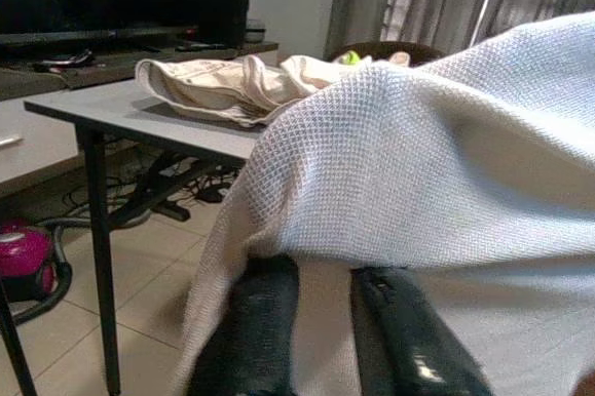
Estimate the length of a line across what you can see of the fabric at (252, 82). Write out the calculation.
True size ≈ 10.9 cm
Opposite edges: (252, 55), (252, 125)
Apparent size = 125 - 55 = 70 px
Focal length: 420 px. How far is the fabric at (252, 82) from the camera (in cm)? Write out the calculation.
Depth = focal length * true size / apparent size = 420 * 10.9 / 70 = 65.4 cm
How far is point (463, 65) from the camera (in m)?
0.083
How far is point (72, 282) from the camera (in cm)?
123.2
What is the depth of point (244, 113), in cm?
66.5
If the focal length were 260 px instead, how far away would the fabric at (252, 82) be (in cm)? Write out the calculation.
Depth = focal length * true size / apparent size = 260 * 10.9 / 70 = 40.5 cm
